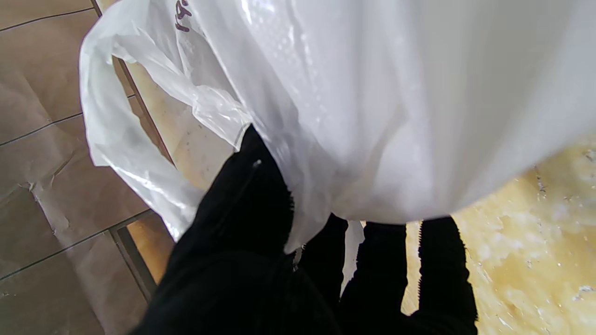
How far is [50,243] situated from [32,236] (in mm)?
32

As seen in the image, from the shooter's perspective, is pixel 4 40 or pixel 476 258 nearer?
pixel 476 258

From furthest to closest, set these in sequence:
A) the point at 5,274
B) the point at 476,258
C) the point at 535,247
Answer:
the point at 5,274 → the point at 476,258 → the point at 535,247

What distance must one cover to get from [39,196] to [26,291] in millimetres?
164

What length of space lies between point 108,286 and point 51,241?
0.13 meters

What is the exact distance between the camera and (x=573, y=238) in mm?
160

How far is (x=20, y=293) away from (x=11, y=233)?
105 mm

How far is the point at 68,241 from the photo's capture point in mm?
456

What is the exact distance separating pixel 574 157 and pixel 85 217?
2.122ft

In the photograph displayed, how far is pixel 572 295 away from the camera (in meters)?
0.18

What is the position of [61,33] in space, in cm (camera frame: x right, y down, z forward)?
(-47.8, -28.2, 50.9)

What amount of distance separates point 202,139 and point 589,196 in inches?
20.91

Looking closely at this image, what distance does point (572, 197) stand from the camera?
0.497 ft

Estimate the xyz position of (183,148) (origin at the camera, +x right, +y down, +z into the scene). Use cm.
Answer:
(-22.7, -4.8, 51.6)

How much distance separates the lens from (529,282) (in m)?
0.21

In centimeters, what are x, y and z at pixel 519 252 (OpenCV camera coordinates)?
(18.4, 6.7, 20.5)

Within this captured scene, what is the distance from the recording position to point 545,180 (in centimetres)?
16.2

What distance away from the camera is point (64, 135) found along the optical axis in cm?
47.9

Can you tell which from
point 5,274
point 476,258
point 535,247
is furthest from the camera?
point 5,274

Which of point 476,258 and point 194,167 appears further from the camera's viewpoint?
point 194,167

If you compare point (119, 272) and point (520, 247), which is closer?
point (520, 247)

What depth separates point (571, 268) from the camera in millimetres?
170

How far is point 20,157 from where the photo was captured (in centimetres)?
45.9
